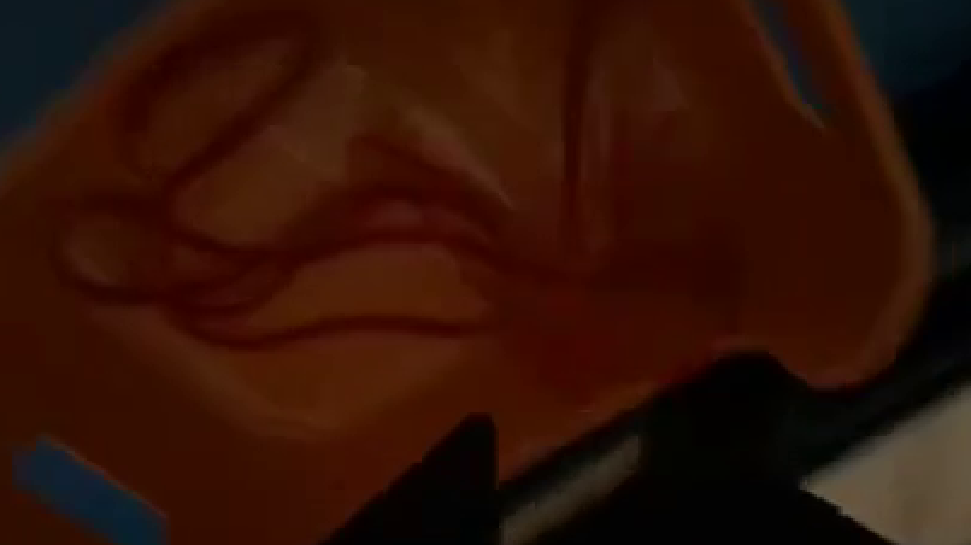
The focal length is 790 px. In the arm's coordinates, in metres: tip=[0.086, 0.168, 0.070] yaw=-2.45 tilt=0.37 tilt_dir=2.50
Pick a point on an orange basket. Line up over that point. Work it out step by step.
Orange basket: at (442, 184)
Where the gripper would land: (528, 190)
Gap right in the image ≈ -0.017 m
Gap up in the image ≈ 0.001 m
Image right, in the arm's axes = (cos(yaw), sin(yaw)) = (cos(-2.45), sin(-2.45)) = (-0.770, -0.638)
Image up, in the arm's axes = (-sin(yaw), cos(yaw)) = (0.638, -0.770)
Move = gap right × image right + gap up × image up = -0.017 × (-0.770, -0.638) + 0.001 × (0.638, -0.770) = (0.014, 0.010) m
New position = tip + move = (0.086, 0.168) + (0.014, 0.010) = (0.100, 0.178) m
Length of the move = √(0.014² + 0.010²) = 0.017 m
Lined up before moving (within 0.02 m)? 0.017 < 0.02, so yes
